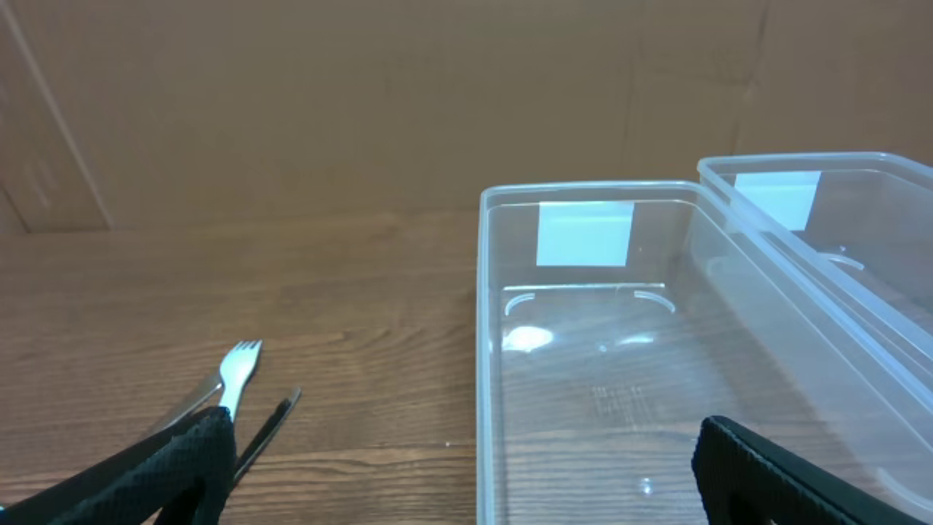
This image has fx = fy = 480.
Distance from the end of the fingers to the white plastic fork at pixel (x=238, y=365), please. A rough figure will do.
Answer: 32 cm
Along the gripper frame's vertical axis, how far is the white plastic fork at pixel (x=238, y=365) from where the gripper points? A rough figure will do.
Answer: down: 16 cm
